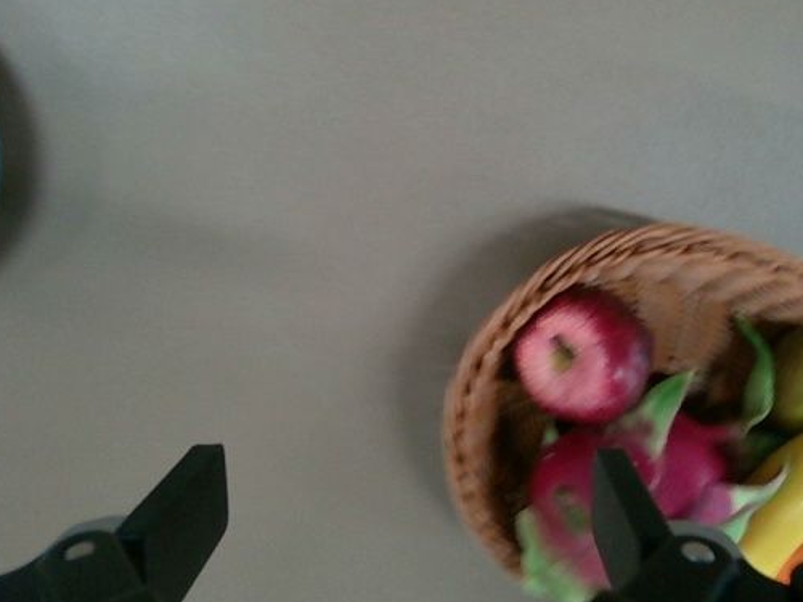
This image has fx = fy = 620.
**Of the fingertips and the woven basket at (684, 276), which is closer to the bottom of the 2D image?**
The fingertips

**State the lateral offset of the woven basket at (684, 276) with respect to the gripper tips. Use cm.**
Right by 15.5 centimetres

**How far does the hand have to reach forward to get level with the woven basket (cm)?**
22.1 centimetres

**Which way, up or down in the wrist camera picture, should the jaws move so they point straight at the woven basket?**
Up

